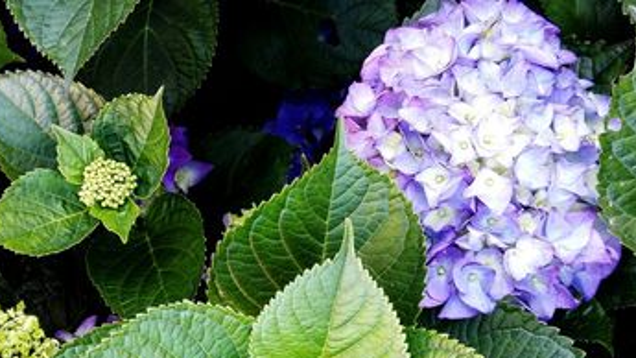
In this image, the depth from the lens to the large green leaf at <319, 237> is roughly 67.4 centimeters.
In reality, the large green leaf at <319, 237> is 8.4 centimeters wide.
